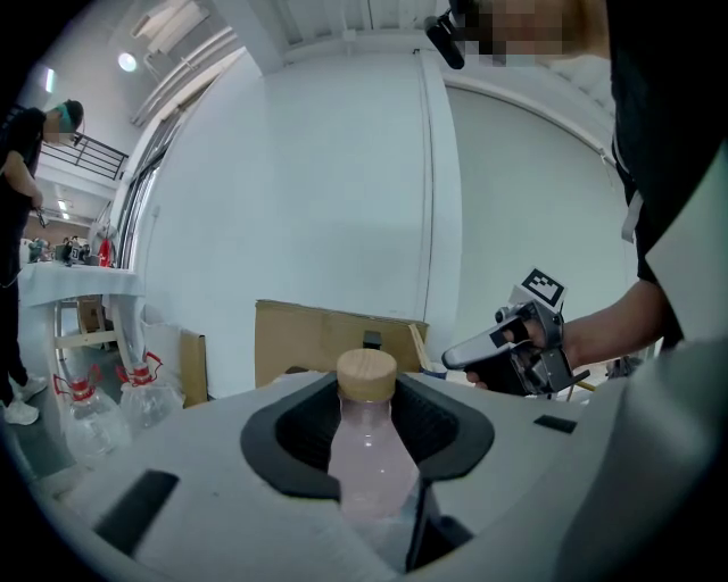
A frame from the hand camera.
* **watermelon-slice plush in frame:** false
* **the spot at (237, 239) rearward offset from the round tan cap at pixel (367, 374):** 21.8 inches
